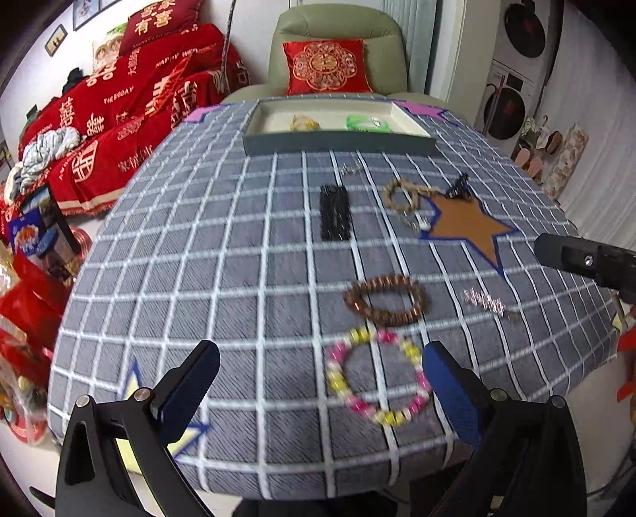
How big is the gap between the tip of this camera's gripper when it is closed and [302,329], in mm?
41

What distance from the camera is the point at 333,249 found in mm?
212

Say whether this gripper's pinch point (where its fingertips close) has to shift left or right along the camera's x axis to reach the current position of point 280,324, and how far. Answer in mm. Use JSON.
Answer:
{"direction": "left", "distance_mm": 29}

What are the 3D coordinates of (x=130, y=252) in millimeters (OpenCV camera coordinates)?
(-206, -21, 207)

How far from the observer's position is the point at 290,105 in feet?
1.389

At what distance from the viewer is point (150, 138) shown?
2.692 feet

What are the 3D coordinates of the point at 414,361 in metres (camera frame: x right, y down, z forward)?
(0.065, 0.062, 0.154)

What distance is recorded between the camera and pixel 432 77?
1021 mm

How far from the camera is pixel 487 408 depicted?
0.182 feet

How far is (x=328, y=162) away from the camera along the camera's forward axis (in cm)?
30.2

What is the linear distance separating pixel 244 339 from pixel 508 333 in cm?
21.8

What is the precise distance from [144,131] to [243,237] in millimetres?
1152

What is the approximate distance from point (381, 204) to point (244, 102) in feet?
1.756

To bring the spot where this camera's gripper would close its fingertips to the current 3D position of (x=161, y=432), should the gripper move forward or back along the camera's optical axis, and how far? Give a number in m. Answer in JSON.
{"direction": "back", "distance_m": 0.079}

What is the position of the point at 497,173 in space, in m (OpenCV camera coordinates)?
(0.325, -0.182, 0.338)

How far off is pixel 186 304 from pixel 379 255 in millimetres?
169

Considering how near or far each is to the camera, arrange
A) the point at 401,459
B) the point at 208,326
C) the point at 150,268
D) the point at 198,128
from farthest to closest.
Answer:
1. the point at 198,128
2. the point at 150,268
3. the point at 208,326
4. the point at 401,459

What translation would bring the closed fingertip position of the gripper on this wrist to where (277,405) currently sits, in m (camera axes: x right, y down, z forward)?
(-0.027, 0.049, 0.006)

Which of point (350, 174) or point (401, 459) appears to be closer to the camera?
point (401, 459)

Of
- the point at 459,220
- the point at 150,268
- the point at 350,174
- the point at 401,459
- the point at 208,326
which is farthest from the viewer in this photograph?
the point at 350,174

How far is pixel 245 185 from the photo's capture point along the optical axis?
10.56 inches

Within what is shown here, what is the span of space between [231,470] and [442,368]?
0.134 metres

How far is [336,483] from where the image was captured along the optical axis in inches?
4.15

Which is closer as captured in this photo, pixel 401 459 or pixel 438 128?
pixel 401 459

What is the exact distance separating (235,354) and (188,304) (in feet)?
0.199

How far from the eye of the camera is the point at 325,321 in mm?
173
